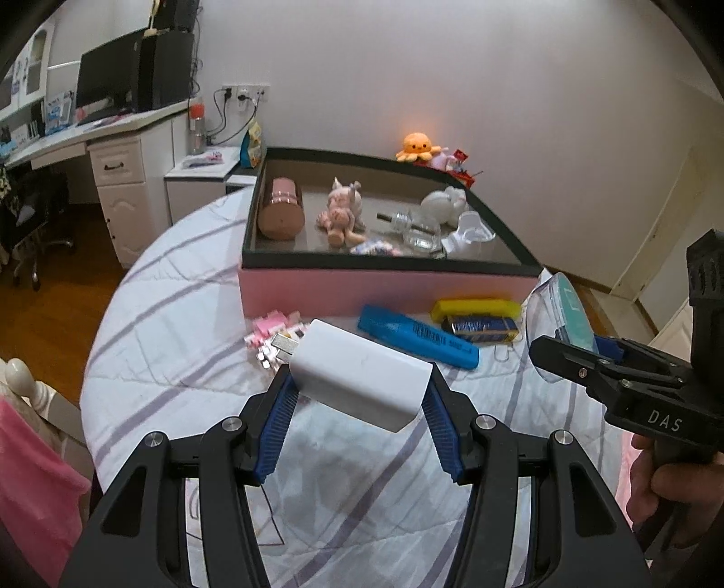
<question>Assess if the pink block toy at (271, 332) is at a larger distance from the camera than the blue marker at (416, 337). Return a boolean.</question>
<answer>false</answer>
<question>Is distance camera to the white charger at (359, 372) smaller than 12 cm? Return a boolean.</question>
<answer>true</answer>
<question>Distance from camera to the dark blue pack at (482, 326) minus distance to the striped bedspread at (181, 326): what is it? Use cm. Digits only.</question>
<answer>5.5</answer>
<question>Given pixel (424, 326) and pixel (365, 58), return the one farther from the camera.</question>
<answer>pixel (365, 58)</answer>
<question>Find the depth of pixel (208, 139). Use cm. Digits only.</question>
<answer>111.1</answer>
